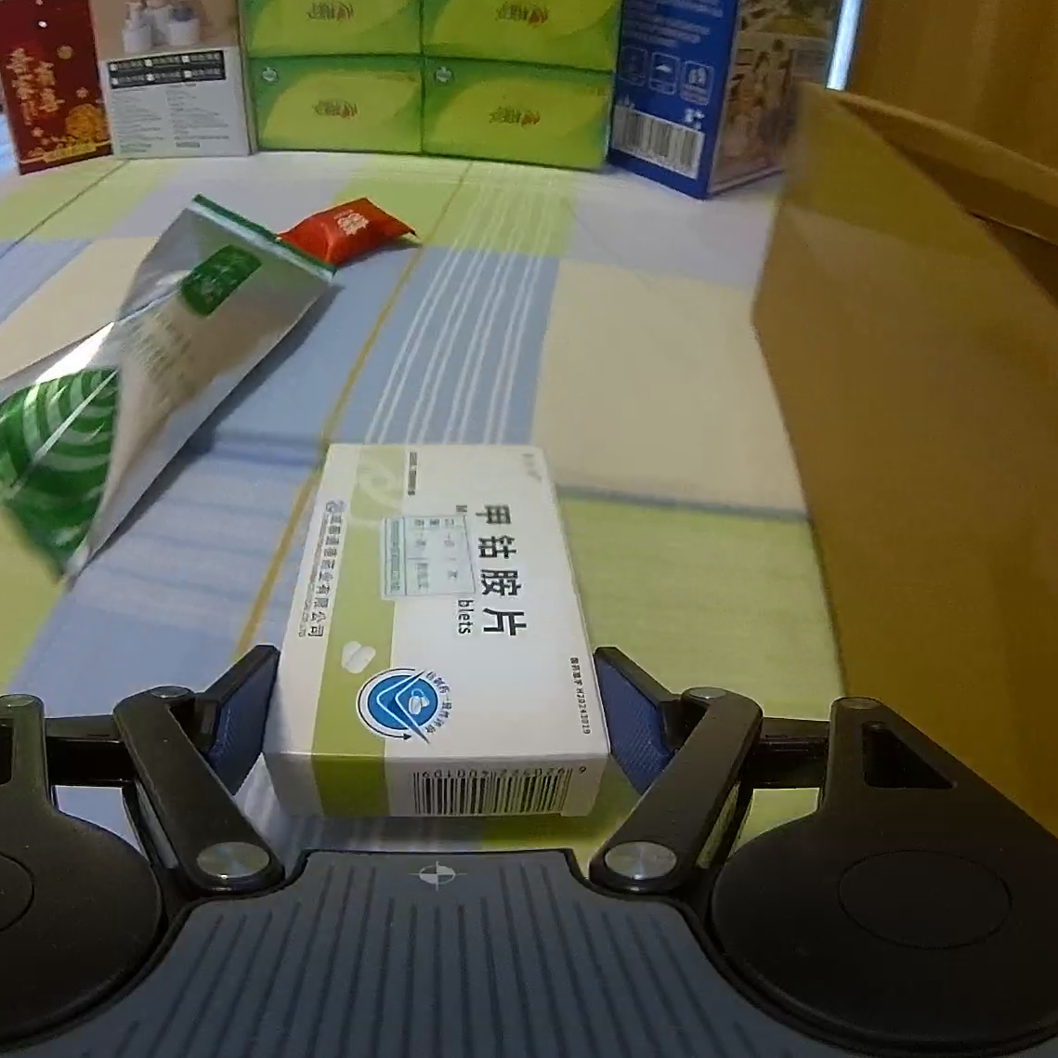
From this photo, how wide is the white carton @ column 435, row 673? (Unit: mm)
59
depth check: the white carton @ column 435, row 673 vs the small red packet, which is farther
small red packet
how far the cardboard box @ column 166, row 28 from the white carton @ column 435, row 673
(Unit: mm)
519
